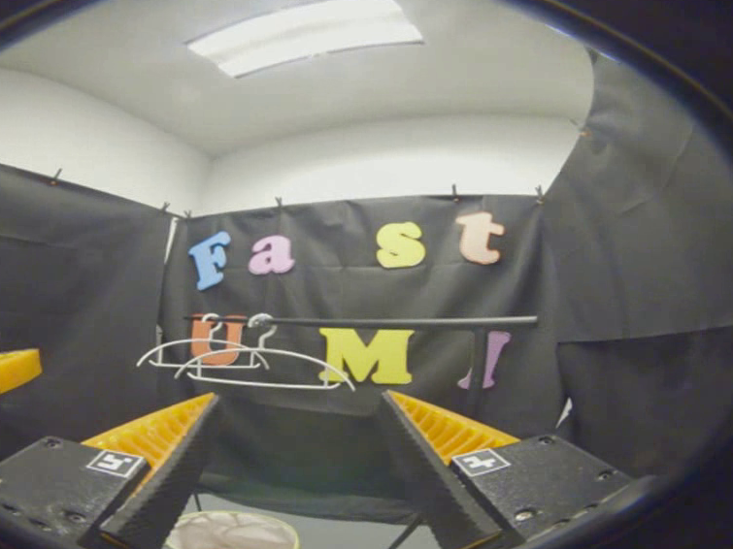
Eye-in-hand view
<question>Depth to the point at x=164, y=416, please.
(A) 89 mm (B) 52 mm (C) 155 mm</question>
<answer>A</answer>
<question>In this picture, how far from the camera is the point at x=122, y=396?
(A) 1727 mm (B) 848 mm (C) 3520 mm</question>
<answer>B</answer>
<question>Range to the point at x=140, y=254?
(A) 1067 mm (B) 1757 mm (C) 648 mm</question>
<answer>A</answer>
